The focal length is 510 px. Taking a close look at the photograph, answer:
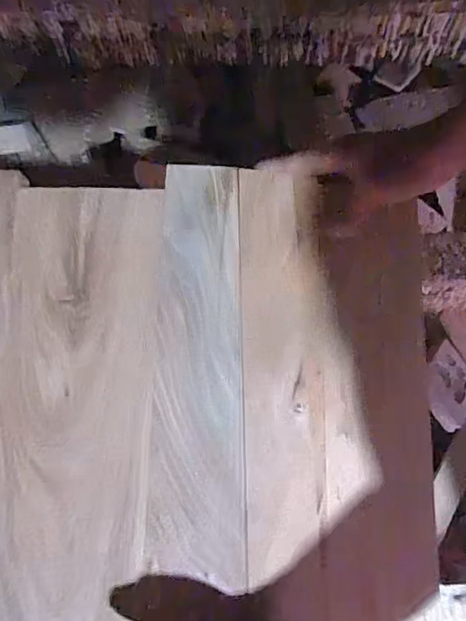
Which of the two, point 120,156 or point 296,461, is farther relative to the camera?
point 120,156

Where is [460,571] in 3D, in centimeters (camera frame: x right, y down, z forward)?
(39.8, 45.8, 82.8)

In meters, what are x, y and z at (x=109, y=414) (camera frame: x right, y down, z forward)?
(-0.101, 0.089, 0.425)

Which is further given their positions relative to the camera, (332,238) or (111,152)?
(111,152)

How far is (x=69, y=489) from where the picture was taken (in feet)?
1.34

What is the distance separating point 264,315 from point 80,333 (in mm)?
158

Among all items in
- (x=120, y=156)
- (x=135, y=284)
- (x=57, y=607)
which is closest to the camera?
(x=57, y=607)

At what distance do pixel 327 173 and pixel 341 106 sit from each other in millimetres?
811

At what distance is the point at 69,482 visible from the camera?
1.347 ft

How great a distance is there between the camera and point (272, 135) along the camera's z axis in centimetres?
118.2

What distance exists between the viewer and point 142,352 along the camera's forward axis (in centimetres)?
43.8

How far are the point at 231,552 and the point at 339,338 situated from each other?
0.20m

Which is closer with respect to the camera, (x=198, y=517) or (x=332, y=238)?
(x=198, y=517)

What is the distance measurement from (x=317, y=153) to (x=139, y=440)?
11.40 inches

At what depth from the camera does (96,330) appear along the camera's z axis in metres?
0.44

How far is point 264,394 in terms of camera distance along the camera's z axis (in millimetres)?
421

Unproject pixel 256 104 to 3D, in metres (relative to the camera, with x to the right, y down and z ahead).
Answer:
(0.055, -0.437, 1.133)

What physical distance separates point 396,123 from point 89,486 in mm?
1118

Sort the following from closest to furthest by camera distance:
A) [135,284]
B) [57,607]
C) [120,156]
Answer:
[57,607] → [135,284] → [120,156]

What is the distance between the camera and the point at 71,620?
0.38 m

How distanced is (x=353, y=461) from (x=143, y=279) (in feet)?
0.79

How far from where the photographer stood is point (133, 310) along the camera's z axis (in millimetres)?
452

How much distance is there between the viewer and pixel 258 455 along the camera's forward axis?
0.41m
